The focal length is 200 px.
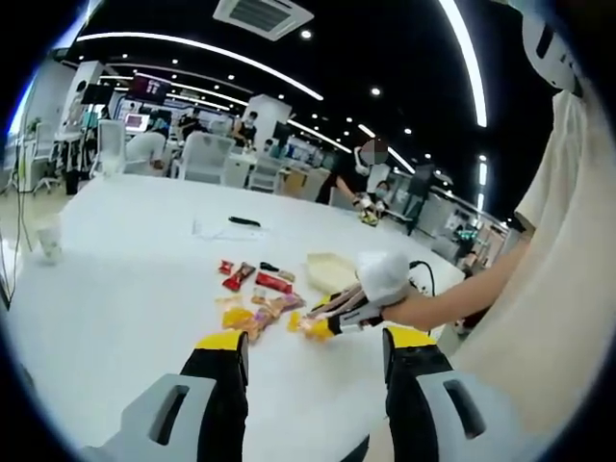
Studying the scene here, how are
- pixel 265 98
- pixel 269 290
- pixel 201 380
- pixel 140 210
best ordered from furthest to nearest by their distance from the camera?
pixel 265 98
pixel 140 210
pixel 269 290
pixel 201 380

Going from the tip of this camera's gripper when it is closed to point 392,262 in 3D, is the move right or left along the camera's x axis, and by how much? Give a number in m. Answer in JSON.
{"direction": "right", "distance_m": 0.104}

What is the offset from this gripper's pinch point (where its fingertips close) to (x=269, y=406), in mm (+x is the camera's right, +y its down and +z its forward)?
(-53, 170, 67)

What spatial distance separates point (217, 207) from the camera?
2.429ft

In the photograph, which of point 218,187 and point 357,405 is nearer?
point 357,405

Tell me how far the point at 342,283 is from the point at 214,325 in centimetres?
37.2

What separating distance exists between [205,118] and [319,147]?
3.455m

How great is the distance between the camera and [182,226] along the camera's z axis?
50.8cm

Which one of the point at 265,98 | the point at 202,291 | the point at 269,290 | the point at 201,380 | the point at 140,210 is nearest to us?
the point at 201,380

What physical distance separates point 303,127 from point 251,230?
17.799 feet

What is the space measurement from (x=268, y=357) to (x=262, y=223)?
1.847ft

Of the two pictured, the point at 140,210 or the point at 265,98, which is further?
the point at 265,98

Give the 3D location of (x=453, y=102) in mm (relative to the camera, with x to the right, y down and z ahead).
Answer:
(2444, -2295, 2297)

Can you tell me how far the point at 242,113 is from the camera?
16.106 ft

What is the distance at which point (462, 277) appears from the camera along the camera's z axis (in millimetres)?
1249

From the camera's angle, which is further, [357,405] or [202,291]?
[202,291]

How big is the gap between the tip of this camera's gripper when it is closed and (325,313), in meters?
0.243

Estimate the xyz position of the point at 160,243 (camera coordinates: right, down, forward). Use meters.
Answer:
(-0.365, 0.019, 0.394)

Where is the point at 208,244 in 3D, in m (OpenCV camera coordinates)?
(-0.271, 0.024, 0.487)

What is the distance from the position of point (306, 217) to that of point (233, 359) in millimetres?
1021

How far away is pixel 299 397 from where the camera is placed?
219 millimetres

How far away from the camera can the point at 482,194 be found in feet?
13.685

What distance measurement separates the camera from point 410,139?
4.483 meters

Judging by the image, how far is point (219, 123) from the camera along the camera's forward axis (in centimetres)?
473.2

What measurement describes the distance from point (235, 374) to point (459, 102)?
158.25 inches

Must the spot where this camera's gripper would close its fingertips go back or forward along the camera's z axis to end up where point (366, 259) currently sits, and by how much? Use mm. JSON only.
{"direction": "forward", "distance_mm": 158}

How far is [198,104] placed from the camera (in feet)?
14.302
